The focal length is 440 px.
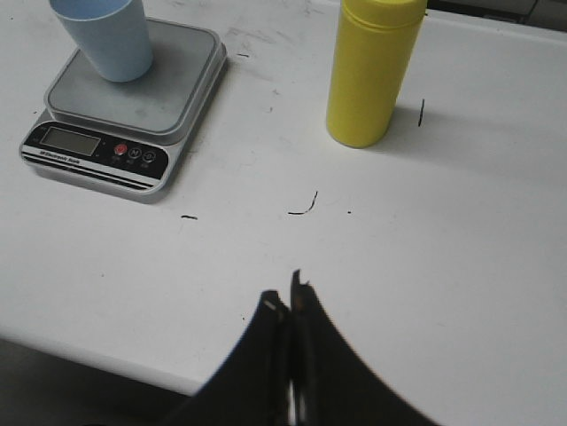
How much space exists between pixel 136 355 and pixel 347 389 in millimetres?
315

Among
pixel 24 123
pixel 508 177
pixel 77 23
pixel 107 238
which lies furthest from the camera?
pixel 24 123

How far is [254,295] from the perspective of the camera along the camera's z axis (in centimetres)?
36.7

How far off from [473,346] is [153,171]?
309mm

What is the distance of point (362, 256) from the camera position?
383mm

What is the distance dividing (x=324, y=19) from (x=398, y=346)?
0.388 m

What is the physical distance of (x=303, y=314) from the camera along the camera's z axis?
3.76 inches

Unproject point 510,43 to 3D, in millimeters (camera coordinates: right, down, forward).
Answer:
(267, -184, 511)

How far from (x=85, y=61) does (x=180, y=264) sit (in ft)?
0.773

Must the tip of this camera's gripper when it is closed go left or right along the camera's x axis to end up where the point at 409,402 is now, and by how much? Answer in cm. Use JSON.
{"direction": "right", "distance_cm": 9.3}

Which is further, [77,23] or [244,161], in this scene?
[244,161]

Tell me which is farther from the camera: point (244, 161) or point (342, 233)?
point (244, 161)

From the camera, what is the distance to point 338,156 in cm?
43.6

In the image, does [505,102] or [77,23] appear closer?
[77,23]

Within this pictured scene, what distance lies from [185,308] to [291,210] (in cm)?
12.8

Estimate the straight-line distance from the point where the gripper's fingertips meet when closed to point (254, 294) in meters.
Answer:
0.257

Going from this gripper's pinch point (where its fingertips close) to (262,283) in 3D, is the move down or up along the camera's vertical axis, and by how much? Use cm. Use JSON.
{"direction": "down", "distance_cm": 3.7}

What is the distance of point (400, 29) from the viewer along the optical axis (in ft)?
1.003

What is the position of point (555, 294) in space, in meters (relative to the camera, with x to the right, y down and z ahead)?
(0.228, 0.076, 0.366)

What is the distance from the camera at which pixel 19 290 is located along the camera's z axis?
370mm

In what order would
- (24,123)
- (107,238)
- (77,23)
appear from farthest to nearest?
(24,123) → (107,238) → (77,23)

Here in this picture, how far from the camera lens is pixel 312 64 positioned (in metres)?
0.498

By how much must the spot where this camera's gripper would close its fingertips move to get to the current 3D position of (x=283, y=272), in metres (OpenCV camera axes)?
(-0.001, 0.029, 0.261)

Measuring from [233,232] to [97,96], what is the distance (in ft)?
0.621

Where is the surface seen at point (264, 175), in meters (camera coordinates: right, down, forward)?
(-0.016, -0.027, 0.426)

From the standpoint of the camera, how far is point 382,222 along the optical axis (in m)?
0.400

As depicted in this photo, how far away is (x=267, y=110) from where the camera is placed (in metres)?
0.464
